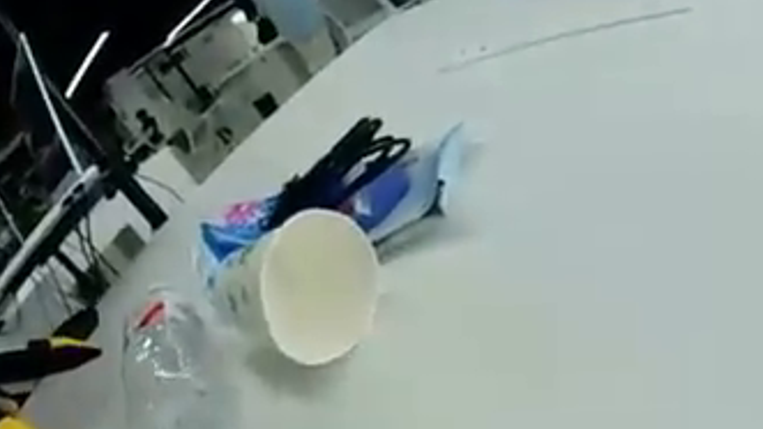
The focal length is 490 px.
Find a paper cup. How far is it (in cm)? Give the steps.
Pixel: (298, 289)
Edge pixels: (268, 236), (352, 348)
Apparent size = sqrt((352 - 268)**2 + (348 - 236)**2) = 140 px
Actual size ~ 6.9 cm
Depth = focal length * actual size / apparent size = 490 * 6.9 / 140 = 24.1 cm
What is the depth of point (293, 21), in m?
3.40
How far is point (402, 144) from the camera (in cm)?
32.6
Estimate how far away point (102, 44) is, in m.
4.14
